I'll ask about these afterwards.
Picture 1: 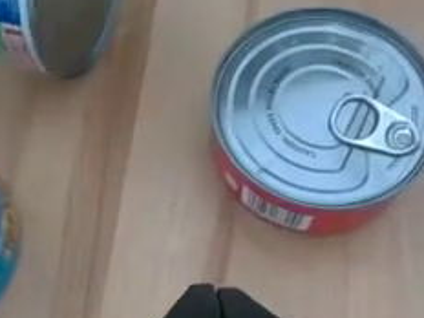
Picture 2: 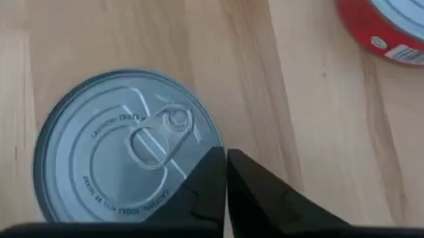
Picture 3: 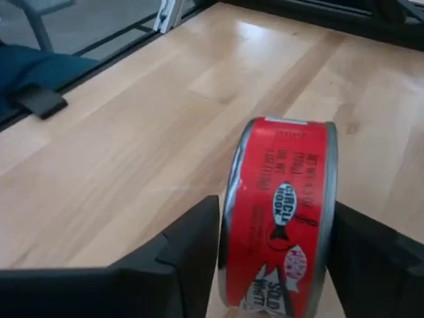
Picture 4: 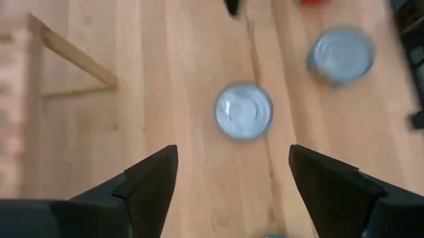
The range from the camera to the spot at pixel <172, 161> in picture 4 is 9.4 cm.
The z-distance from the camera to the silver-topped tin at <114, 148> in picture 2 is 13.2 cm.
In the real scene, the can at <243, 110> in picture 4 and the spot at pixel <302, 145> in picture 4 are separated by 10.7 cm, point to point.
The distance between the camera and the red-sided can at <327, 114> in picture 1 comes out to 22.9 cm.
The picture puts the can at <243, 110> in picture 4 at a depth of 31.2 cm.
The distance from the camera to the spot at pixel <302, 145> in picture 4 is 32.5 cm.
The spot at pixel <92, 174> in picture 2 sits 13.1 cm from the camera.
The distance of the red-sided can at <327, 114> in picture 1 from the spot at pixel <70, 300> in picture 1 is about 12.3 cm.
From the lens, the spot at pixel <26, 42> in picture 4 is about 20.3 cm away.
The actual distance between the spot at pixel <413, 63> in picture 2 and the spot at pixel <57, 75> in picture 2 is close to 18.9 cm.
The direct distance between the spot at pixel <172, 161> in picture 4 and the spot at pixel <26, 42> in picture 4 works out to 21.5 cm.
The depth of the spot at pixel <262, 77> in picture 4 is 34.9 cm.
